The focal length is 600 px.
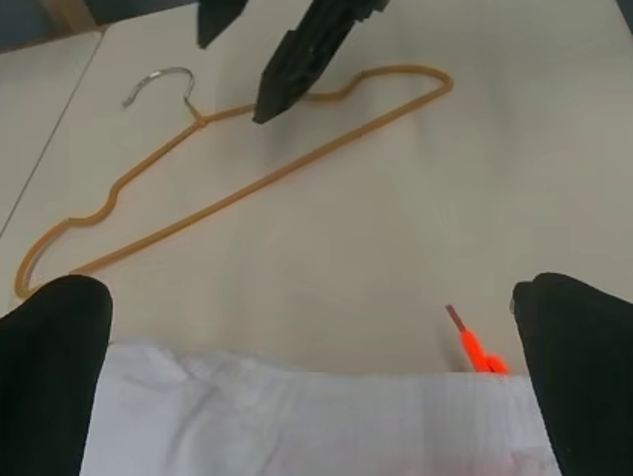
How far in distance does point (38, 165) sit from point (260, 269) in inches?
8.75

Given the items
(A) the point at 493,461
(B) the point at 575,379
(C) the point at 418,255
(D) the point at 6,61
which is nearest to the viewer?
(B) the point at 575,379

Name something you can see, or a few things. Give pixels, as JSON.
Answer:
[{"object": "wire hanger", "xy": [232, 183]}]

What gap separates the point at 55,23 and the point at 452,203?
489 mm

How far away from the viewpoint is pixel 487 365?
0.224 meters

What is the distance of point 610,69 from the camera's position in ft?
1.088

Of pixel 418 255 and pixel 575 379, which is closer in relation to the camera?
pixel 575 379

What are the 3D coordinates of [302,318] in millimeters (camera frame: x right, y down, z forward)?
(-7, 35, 266)

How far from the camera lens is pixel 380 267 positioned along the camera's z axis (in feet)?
0.902

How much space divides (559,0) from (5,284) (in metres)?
0.375

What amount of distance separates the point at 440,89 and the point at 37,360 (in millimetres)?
318

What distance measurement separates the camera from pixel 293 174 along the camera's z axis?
33.5 cm

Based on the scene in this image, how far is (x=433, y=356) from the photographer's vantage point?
0.236 metres

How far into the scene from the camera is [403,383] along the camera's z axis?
22.9cm

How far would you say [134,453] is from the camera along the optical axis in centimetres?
22.7

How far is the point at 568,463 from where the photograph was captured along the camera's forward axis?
88mm

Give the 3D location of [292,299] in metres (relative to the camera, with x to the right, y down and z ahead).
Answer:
(-0.012, 0.028, 0.275)

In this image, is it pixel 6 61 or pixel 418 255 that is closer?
pixel 418 255
